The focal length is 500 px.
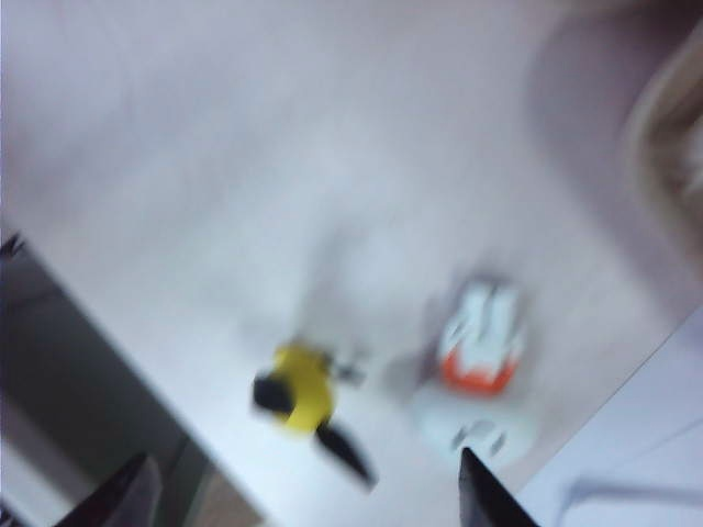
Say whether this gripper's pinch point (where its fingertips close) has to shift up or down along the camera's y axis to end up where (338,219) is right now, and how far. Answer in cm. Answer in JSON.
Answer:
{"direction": "up", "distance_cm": 5.7}

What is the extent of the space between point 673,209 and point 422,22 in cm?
13.6

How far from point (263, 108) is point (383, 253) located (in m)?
0.085

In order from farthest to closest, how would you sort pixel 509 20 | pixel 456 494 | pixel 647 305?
1. pixel 456 494
2. pixel 647 305
3. pixel 509 20

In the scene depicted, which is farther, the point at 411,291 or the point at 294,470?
the point at 294,470

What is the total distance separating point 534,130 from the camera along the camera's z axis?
215mm

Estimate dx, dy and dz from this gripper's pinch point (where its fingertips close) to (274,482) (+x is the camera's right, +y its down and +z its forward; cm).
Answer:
(-3.7, 8.3, 17.7)

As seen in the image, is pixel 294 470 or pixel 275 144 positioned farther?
pixel 294 470

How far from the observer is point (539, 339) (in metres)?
0.241

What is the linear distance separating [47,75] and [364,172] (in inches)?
5.82

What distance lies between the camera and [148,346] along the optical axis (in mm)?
255

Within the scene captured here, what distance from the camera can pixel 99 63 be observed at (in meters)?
0.221

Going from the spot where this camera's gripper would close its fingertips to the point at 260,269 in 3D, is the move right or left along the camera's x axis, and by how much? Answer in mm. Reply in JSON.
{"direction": "left", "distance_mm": 38}

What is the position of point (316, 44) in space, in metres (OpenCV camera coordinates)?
(-0.017, -0.092, 0.213)

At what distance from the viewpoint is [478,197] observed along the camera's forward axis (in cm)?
22.4

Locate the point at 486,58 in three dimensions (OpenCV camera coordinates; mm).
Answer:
(54, -85, 209)

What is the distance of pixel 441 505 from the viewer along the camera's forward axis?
270 mm

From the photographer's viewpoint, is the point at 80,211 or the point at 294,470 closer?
the point at 80,211

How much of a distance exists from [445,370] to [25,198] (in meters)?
0.215

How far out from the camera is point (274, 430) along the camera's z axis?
0.865ft

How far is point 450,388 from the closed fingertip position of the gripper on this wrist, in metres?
0.140

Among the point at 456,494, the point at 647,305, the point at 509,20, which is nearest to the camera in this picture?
the point at 509,20

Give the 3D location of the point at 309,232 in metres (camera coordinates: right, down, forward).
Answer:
(-0.023, -0.014, 0.234)

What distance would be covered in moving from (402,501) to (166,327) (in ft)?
0.509

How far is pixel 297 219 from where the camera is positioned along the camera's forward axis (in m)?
0.233

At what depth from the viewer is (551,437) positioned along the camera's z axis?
25.5 cm

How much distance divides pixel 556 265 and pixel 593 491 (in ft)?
0.414
